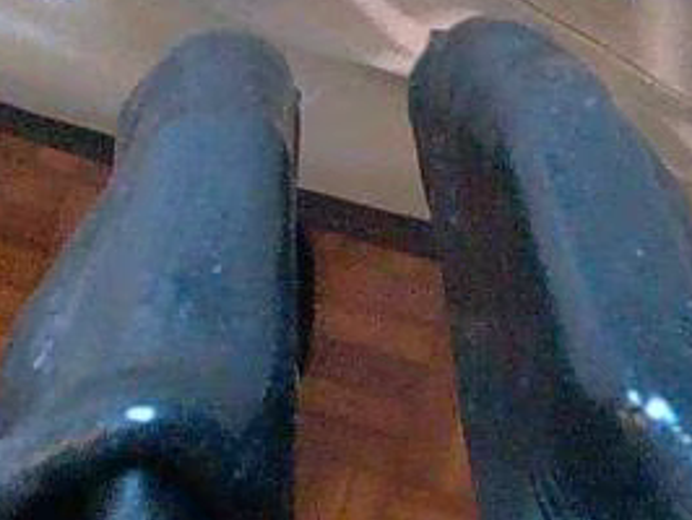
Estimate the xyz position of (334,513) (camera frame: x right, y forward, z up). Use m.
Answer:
(-0.008, 0.725, -0.167)

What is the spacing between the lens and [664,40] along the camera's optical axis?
176 mm

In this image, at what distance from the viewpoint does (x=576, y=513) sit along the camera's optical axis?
0.065 meters

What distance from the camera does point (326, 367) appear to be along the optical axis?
27.69 inches

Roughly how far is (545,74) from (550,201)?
0.063 ft

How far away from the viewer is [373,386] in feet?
2.322

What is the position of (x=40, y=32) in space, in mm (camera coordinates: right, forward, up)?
(-79, 266, 59)

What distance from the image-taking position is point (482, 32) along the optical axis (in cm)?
9.9

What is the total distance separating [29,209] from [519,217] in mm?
633

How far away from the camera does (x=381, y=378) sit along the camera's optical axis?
27.83 inches

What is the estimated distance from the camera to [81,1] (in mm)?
248

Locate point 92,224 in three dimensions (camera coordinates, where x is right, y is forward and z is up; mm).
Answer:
(-17, 70, 2)

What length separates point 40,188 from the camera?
2.172 feet

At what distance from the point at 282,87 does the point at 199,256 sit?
2.9 cm

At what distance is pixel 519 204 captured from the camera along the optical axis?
0.070 meters
